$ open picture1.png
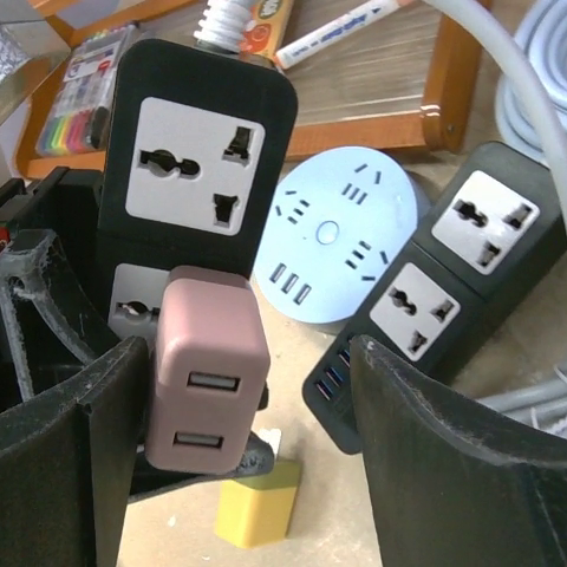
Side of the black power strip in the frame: right.
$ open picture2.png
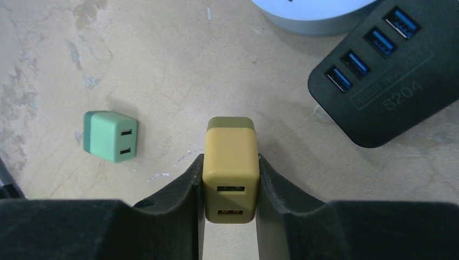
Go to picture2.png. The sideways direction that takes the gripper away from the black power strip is left.
